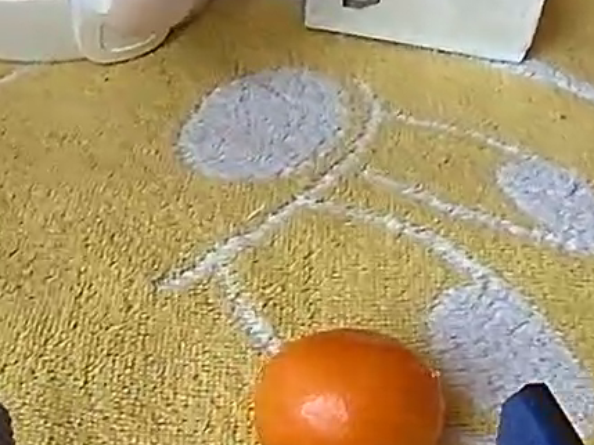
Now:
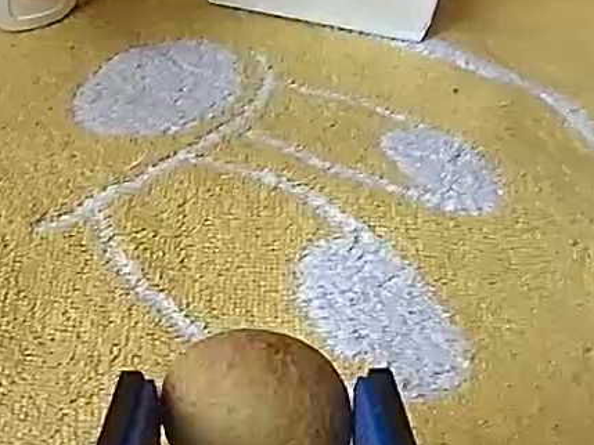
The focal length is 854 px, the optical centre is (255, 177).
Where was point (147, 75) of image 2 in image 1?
[251, 109]
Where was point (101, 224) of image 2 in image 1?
[227, 280]
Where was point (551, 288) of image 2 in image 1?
out of view
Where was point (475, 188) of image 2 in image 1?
out of view
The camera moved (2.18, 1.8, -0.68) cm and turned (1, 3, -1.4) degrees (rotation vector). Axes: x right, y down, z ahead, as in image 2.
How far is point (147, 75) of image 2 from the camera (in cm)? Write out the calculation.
In image 1: (251, 109)
Lens distortion: small
Corrected for the turn = (251, 109) rotated by (-1, -3, 1.4) degrees = (208, 123)
Parallax in x = 208 - 147 = 61 px
Pixels from centre = 208 - 255 = -47 px
Depth = (focal length × move right - pixels from centre × move ahead) / parallax = (854 × 2.18 - (-47) × (-0.68)) / 61 = (1861.72 - 31.96) / 61 = 1829.76 / 61 = 30.0 cm
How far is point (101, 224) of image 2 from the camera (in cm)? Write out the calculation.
In image 1: (227, 280)
Lens distortion: small
Corrected for the turn = (227, 280) rotated by (-1, -3, 1.4) degrees = (179, 294)
Parallax in x = 179 - 101 = 78 px
Pixels from centre = 179 - 255 = -76 px
Depth = (focal length × move right - pixels from centre × move ahead) / parallax = (854 × 2.18 - (-76) × (-0.68)) / 78 = (1861.72 - 51.68) / 78 = 1810.04 / 78 = 23.2 cm
